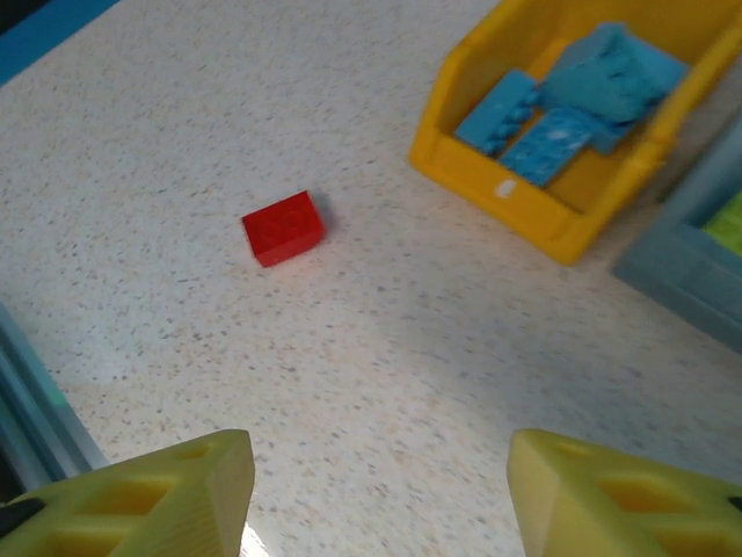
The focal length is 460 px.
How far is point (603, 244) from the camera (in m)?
0.284
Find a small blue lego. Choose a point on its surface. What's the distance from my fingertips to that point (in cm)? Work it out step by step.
Where the fingertips would meet: pixel (379, 451), depth ≈ 9.3 cm
Small blue lego: pixel (503, 110), depth ≈ 28.7 cm
Forward = object depth - fingertip depth = 28.7 - 9.3 = 19.4 cm
Right of the fingertips ≈ 8.2 cm
Down from the fingertips ≈ -14.4 cm
Straight-line distance = sqrt(forward^2 + right^2 + down^2) = sqrt(19.4^2 + 8.2^2 + (-14.4)^2) = 25.5 cm
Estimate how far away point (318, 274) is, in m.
0.300
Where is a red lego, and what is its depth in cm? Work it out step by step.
Location: (284, 229)
Edges: (250, 244), (318, 216)
Size in the image = sqrt((318 - 250)^2 + (244 - 216)^2) = 74 px
Physical size ≈ 4.6 cm
Distance from the camera = focal length * physical size / size in the image = 460 * 4.6 / 74 = 28.6 cm
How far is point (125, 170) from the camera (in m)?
0.349
